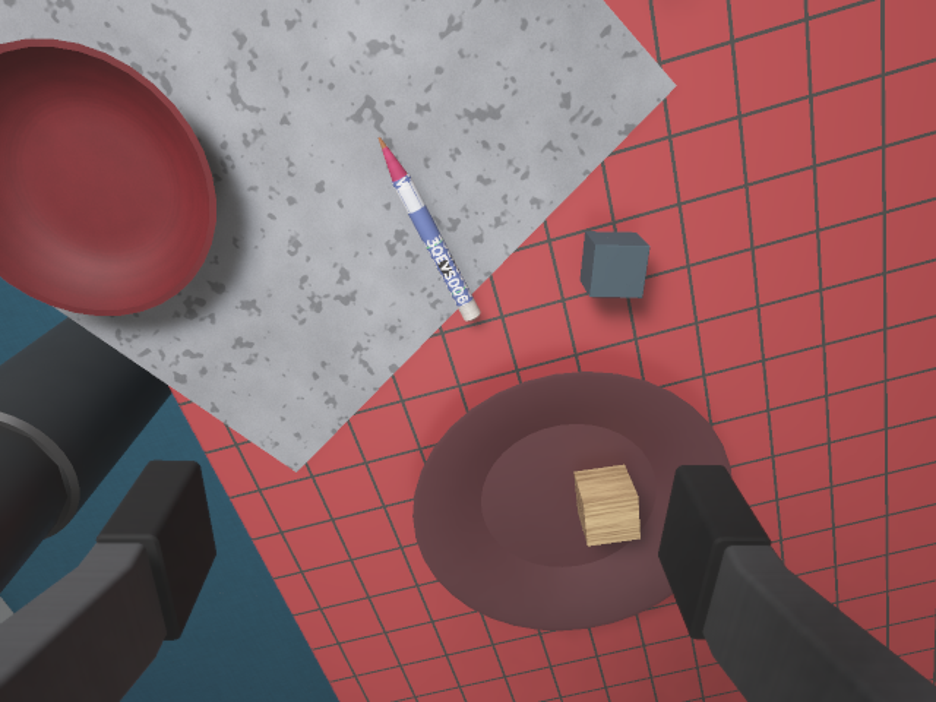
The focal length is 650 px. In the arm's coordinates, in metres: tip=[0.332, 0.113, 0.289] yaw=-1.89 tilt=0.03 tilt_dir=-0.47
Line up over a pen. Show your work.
Pen: pixel (430, 236)
Going straight down, the gripper lands at: (442, 247)
Gap right in the picture ≈ -0.006 m
Gap up in the picture ≈ 0.006 m
Picture right, in the arm's axes = (cos(yaw), sin(yaw)) = (cos(-1.89), sin(-1.89)) = (-0.314, -0.949)
Picture up, in the arm's axes = (-sin(yaw), cos(yaw)) = (0.949, -0.314)
Move = gap right × picture right + gap up × picture up = -0.006 × (-0.314, -0.949) + 0.006 × (0.949, -0.314) = (0.008, 0.004) m
Target = tip + move = (0.332, 0.113) + (0.008, 0.004) = (0.340, 0.117) m
Distance to move = √(0.008² + 0.004²) = 0.009 m
Lined up already (within 0.02 m)? 0.009 < 0.02, so yes
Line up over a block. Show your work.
Block: pixel (614, 263)
Going straight down, the gripper lands at: (442, 247)
Gap right in the picture ≈ 0.080 m
Gap up in the picture ≈ -0.001 m
Picture right, in the arm's axes = (cos(yaw), sin(yaw)) = (cos(-1.89), sin(-1.89)) = (-0.314, -0.949)
Picture up, in the arm's axes = (-sin(yaw), cos(yaw)) = (0.949, -0.314)
Move = gap right × picture right + gap up × picture up = 0.080 × (-0.314, -0.949) + (-0.001) × (0.949, -0.314) = (-0.026, -0.076) m
Target = tip + move = (0.332, 0.113) + (-0.026, -0.076) = (0.306, 0.037) m
Distance to move = √((-0.026)² + (-0.076)²) = 0.080 m
Lined up already (within 0.02 m)? 0.080 ≥ 0.02, so no
